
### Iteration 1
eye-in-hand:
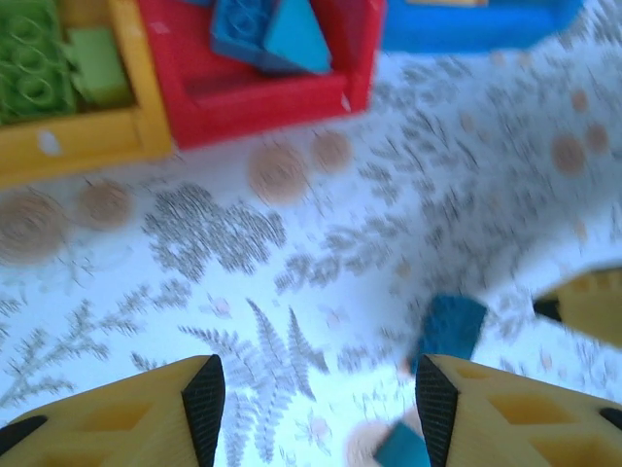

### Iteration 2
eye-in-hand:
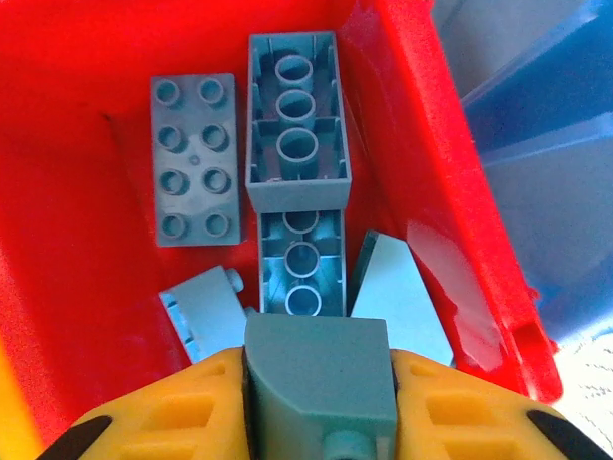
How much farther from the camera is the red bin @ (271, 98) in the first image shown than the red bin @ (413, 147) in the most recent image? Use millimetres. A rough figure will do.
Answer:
109
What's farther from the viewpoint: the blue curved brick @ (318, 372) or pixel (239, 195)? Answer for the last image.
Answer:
pixel (239, 195)
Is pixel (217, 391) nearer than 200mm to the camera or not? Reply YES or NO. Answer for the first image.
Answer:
YES
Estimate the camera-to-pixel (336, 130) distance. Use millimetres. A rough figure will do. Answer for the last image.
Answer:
129
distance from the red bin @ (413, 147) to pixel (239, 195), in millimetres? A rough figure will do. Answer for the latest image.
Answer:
71
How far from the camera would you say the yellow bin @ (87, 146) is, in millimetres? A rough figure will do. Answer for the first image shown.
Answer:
187
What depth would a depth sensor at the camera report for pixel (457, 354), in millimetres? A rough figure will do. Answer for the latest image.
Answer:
134
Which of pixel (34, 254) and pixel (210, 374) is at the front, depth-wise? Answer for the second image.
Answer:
pixel (210, 374)
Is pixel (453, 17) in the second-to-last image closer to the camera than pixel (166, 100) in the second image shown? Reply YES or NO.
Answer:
NO
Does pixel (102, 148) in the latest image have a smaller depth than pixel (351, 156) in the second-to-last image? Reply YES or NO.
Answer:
YES
